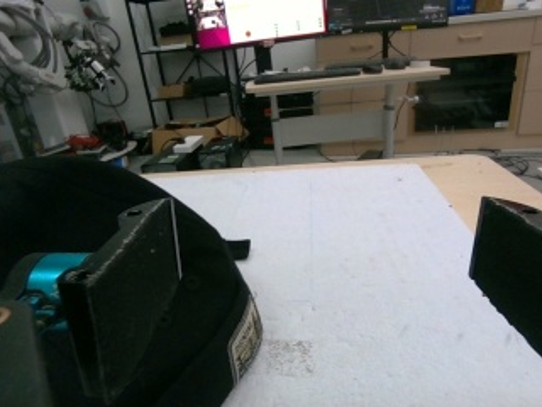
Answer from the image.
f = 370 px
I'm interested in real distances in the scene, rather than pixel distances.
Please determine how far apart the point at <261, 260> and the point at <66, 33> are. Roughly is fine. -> 3.5m.
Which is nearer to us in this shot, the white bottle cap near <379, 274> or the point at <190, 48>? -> I don't see the white bottle cap anywhere in the frame.
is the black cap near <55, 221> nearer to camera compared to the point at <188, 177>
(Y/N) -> Y.
